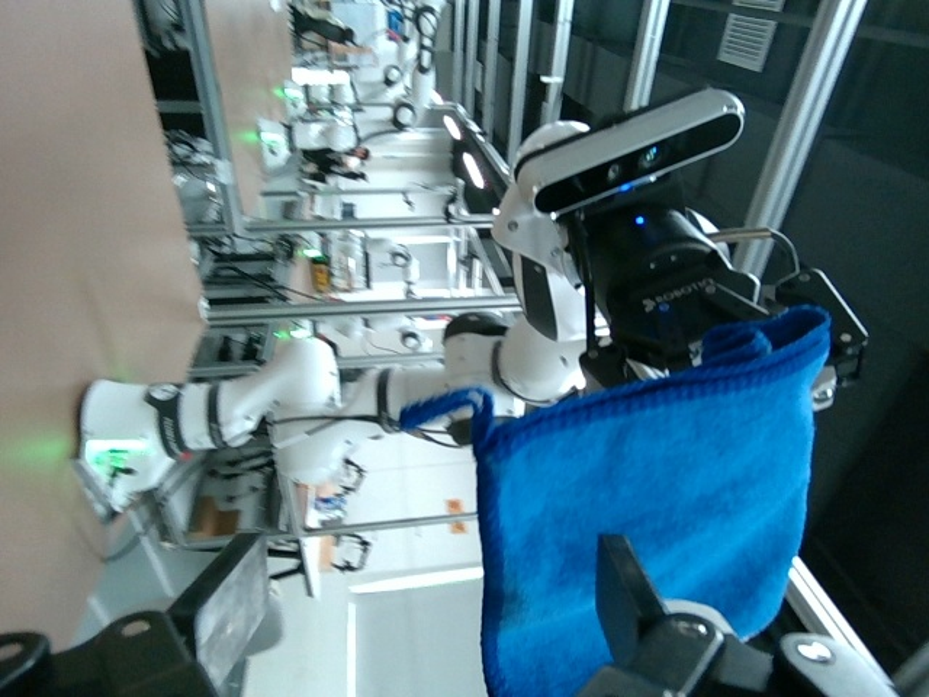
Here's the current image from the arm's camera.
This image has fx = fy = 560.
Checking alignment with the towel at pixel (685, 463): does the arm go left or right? My answer: right.
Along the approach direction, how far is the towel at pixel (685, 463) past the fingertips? Roughly 15 millimetres ahead of the tips.
